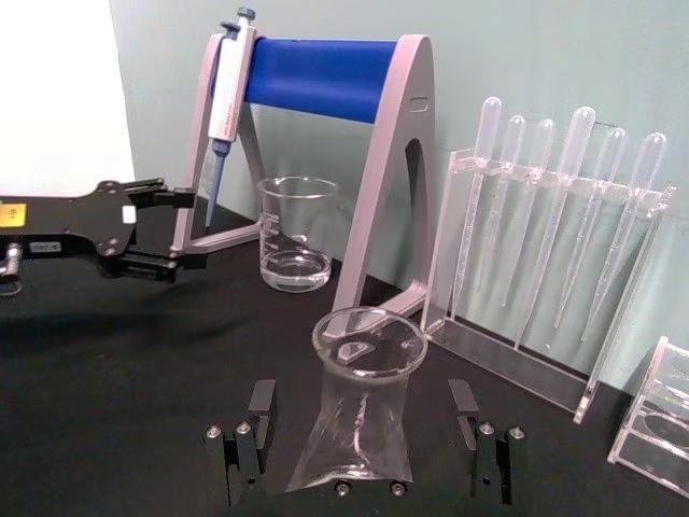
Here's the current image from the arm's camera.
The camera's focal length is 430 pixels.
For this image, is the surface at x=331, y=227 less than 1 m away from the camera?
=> Yes
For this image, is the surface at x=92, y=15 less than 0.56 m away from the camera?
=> No
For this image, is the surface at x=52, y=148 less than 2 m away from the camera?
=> Yes
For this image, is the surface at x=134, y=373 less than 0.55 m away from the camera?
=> Yes
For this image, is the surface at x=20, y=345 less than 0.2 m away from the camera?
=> No
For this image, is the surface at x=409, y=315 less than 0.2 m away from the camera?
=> No
